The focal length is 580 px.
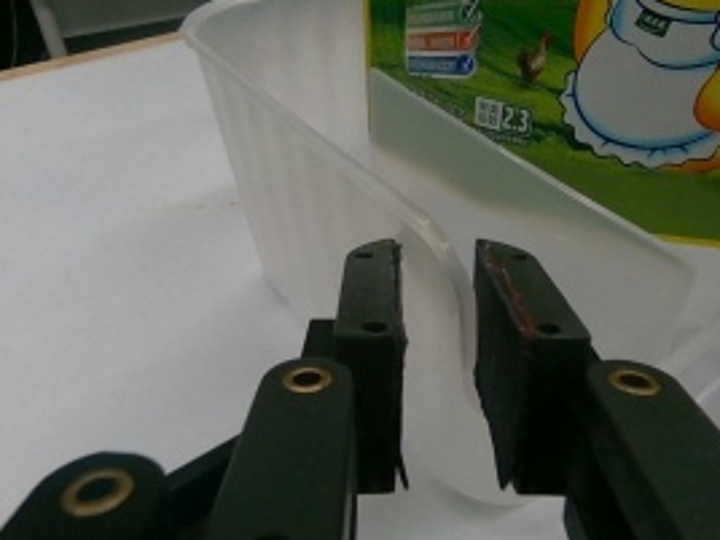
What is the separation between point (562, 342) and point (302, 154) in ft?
0.244

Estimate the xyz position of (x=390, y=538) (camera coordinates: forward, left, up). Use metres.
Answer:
(0.148, -0.008, -0.068)

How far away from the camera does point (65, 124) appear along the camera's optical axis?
11.68 inches

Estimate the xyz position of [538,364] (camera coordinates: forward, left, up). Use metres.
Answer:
(0.074, -0.023, -0.012)

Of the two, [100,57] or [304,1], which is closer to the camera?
[304,1]

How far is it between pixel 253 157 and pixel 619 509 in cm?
13.1

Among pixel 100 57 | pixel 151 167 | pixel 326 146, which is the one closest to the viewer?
pixel 326 146

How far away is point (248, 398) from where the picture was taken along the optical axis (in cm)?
17.8

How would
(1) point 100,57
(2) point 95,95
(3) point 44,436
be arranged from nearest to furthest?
(3) point 44,436 < (2) point 95,95 < (1) point 100,57

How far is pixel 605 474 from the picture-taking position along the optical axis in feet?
0.206

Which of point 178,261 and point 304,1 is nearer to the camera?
point 304,1

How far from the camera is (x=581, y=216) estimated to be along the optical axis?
156 mm

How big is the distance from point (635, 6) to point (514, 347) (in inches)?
4.41

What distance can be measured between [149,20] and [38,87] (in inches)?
54.47

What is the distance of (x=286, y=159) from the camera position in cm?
13.9

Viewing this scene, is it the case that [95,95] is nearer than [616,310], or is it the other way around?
[616,310]

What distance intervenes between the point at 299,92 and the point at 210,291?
7.7cm

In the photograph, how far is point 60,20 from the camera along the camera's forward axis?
1.416 m

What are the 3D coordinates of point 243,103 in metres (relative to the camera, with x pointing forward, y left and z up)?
(0.151, 0.030, 0.043)

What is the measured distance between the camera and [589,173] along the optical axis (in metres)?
0.169

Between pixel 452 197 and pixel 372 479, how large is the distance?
0.121 m

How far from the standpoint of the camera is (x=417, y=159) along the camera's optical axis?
0.630 ft

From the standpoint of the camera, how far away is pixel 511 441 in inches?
3.10
